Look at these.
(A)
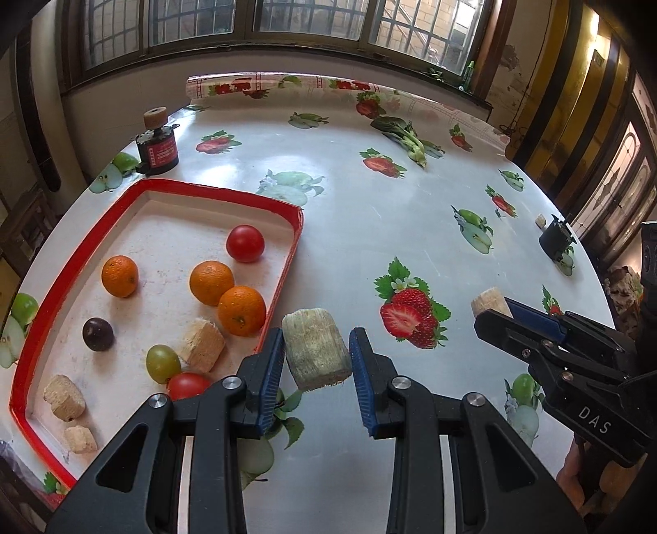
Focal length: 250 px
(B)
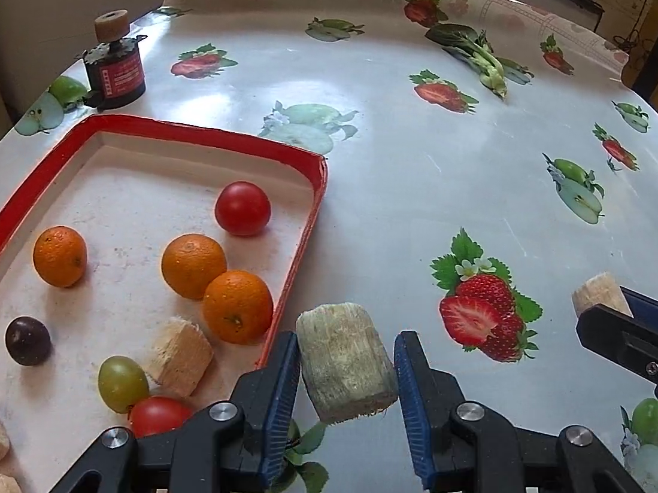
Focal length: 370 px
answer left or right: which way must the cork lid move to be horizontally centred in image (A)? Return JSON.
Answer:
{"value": "right"}
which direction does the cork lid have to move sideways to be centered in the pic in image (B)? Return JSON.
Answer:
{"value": "right"}
